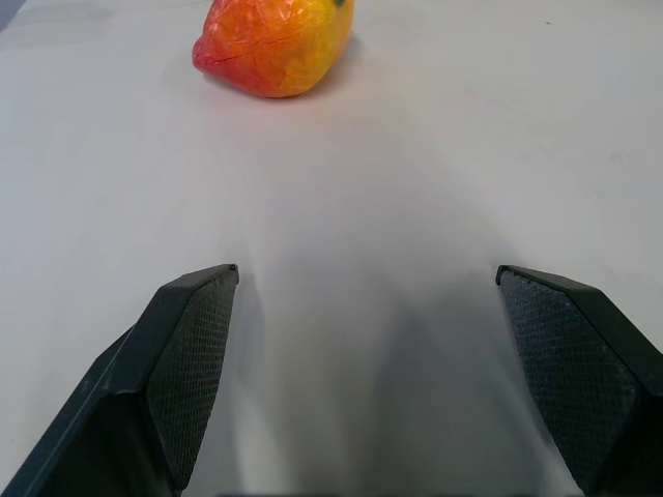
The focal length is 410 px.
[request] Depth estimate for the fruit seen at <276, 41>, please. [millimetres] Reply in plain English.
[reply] Roughly 148 mm.
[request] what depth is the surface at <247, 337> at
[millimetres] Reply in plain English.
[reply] Roughly 103 mm.
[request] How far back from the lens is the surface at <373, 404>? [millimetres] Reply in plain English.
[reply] Looks like 92 mm.
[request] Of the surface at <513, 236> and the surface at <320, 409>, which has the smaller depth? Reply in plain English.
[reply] It's the surface at <320, 409>.
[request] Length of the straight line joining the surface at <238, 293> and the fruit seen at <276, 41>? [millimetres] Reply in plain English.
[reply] Around 95 mm.
